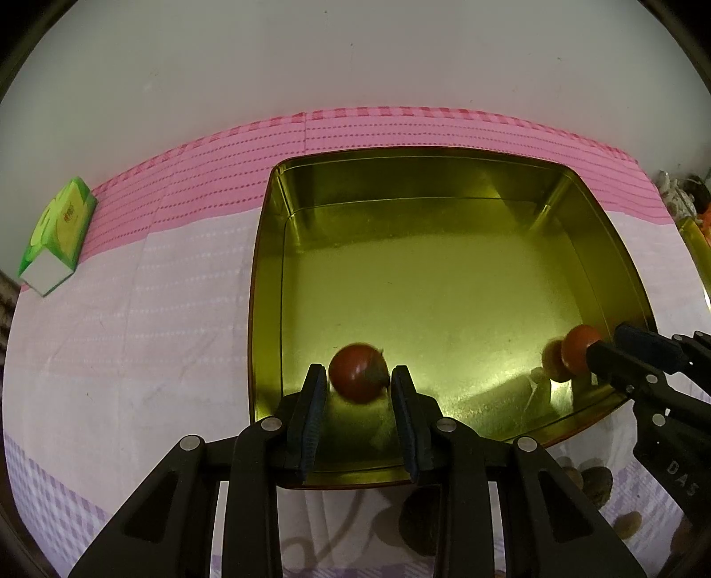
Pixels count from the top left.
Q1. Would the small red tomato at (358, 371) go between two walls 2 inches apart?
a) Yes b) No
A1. a

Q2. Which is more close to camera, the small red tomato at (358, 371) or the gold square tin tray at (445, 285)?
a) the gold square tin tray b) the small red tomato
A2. b

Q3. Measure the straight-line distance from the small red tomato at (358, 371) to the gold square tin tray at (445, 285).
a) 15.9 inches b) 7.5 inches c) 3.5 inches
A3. c

